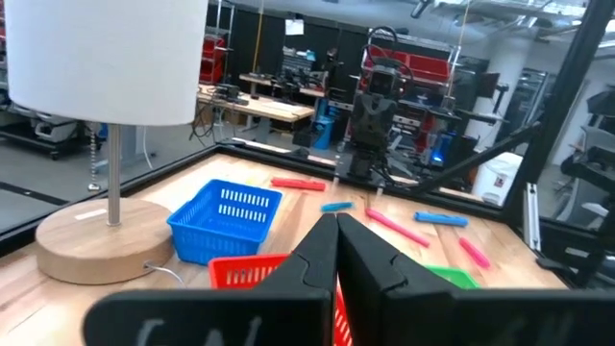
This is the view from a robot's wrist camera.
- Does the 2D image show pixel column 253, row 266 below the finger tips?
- Yes.
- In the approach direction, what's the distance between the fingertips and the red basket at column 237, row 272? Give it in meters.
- It's 0.163 meters.
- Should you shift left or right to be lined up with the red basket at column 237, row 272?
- It's left for the red basket at column 237, row 272.
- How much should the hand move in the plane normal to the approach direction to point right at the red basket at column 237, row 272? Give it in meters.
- Shift 0.083 meters left and 0.142 meters down.
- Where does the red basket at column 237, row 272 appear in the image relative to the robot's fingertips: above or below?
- The red basket at column 237, row 272 appears below the robot's fingertips in the image.
